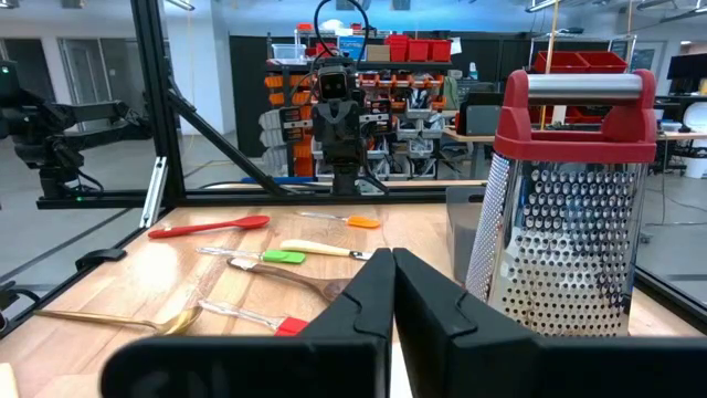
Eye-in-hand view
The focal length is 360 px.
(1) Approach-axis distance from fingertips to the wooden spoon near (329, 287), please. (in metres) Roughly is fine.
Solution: 0.28 metres
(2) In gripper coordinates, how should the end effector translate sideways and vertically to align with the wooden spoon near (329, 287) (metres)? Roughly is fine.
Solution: 0.04 metres left, 0.20 metres down
